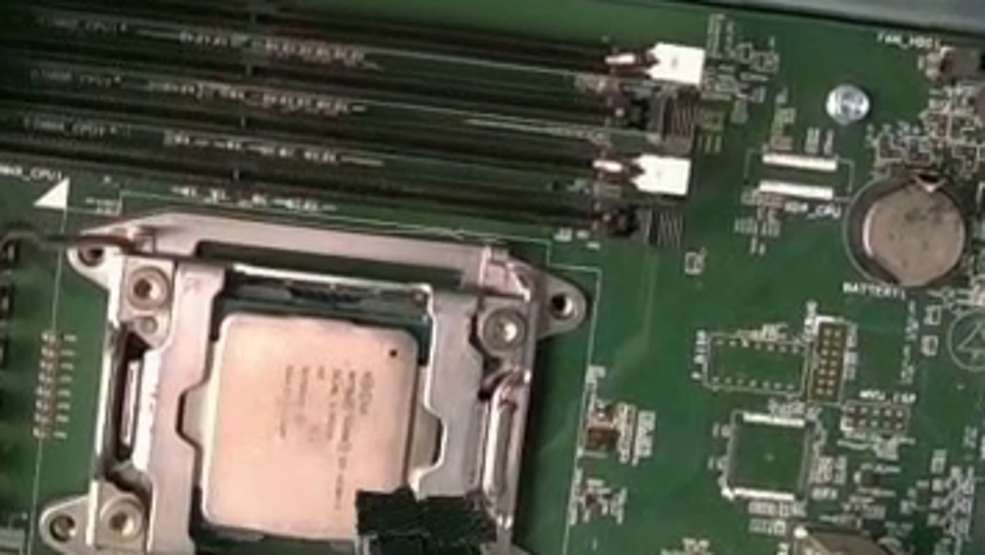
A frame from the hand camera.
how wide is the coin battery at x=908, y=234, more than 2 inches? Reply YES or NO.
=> NO
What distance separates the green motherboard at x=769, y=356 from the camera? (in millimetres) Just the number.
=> 219
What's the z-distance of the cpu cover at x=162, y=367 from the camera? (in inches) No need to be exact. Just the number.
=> 8
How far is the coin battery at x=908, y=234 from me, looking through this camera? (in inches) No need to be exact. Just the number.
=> 8
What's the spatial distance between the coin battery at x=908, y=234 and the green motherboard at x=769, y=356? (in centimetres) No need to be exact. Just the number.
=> 4
